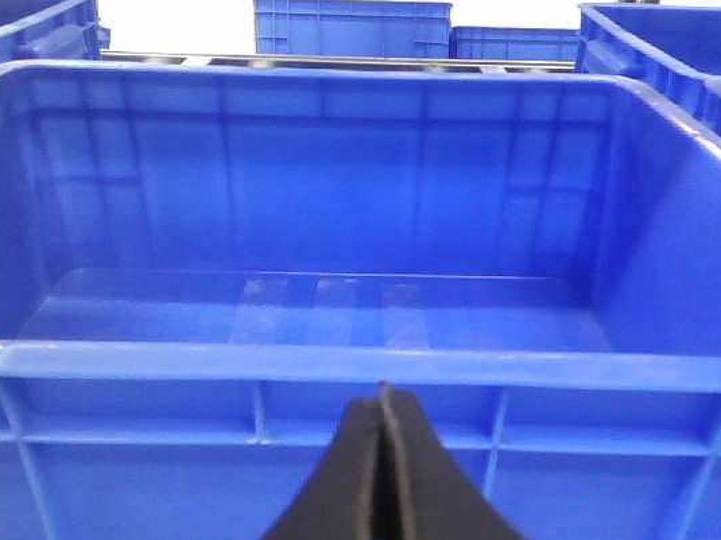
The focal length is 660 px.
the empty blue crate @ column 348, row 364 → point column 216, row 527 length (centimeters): 8.2
